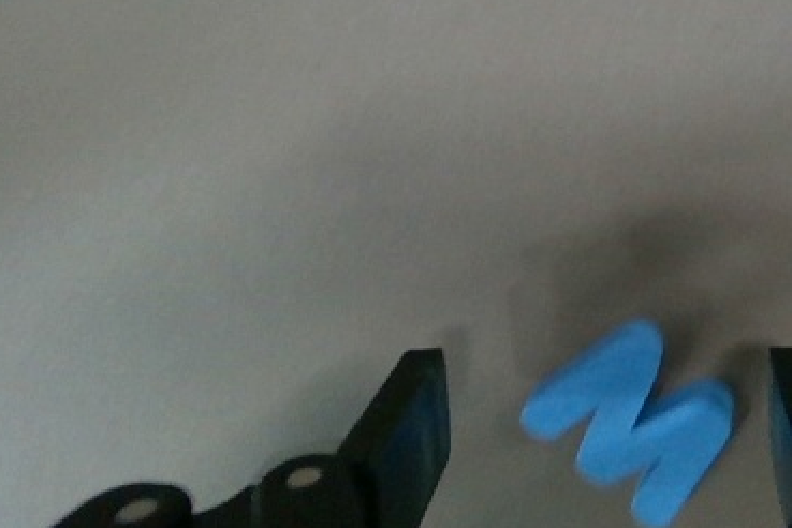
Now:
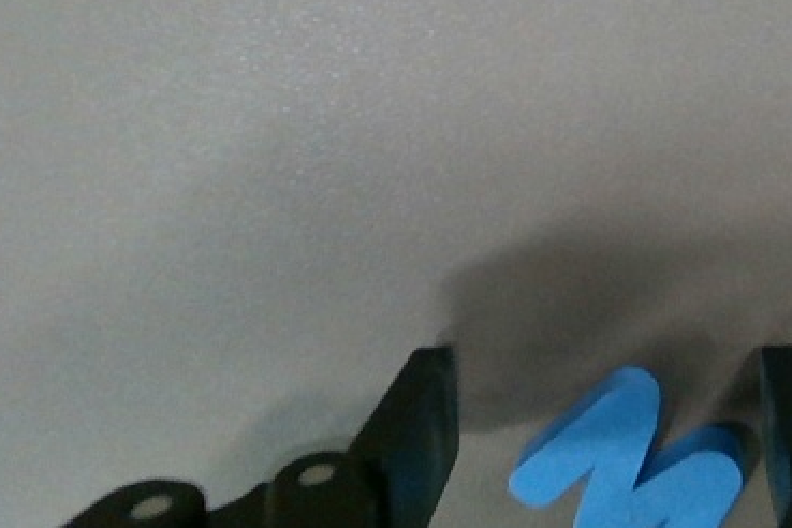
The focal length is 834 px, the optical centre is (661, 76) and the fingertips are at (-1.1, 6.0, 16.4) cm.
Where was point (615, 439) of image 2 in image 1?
[618, 388]
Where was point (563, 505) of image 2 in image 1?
[568, 441]
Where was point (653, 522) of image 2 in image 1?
[648, 460]
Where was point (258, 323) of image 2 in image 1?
[303, 298]
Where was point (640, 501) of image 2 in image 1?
[637, 440]
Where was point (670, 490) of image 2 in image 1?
[665, 432]
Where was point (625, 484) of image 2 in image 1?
[624, 425]
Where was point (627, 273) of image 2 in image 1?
[642, 238]
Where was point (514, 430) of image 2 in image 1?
[527, 369]
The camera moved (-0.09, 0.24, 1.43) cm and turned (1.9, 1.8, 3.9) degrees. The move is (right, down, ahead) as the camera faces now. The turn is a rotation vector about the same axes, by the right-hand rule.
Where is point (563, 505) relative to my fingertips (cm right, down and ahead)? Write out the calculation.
Same point in image 1: (568, 441)
Lens distortion: small
Without the rotation = (568, 441) rotated by (-1.9, -1.8, -3.9) degrees = (566, 482)
Shift in y = 482 − 505 = -23 px
Pixels from centre = 482 − 76 = 406 px
Depth = (focal length × move down − pixels from centre × move ahead) / shift = (834 × 0.24 − 406 × 1.43) / (-23) = (200.16 − 580.58) / (-23) = -380.42 / (-23) = 16.5 cm
Right of the camera = (x − centre x) × depth / focal length = (563 − 661) × 16.5 / 834 = -1.9 cm
Down from the camera = (y − centre y) × depth / focal length = (505 − 76) × 16.5 / 834 = 8.5 cm
From the fingertips = (right, down, depth) − fingertips = (-1.9, 8.5, 16.5) − (-1.1, 6.0, 16.4) = (-0.8, 2.5, 0.1) cm
Between the fingers? no
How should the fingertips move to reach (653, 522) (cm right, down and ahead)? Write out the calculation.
Same point in image 1: (648, 460)
Lens distortion: small
Without the rotation = (648, 460) rotated by (-1.9, -1.8, -3.9) degrees = (649, 495)
Shift in y = 495 − 522 = -27 px
Pixels from centre = 495 − 76 = 419 px
Depth = (focal length × move down − pixels from centre × move ahead) / shift = (834 × 0.24 − 419 × 1.43) / (-27) = (200.16 − 599.17) / (-27) = -399.01 / (-27) = 14.8 cm
Right of the camera = (x − centre x) × depth / focal length = (653 − 661) × 14.8 / 834 = -0.1 cm
Down from the camera = (y − centre y) × depth / focal length = (522 − 76) × 14.8 / 834 = 7.9 cm
From the fingertips = (right, down, depth) − fingertips = (-0.1, 7.9, 14.8) − (-1.1, 6.0, 16.4) = (1.0, 1.9, -1.6) cm
Between the fingers? no
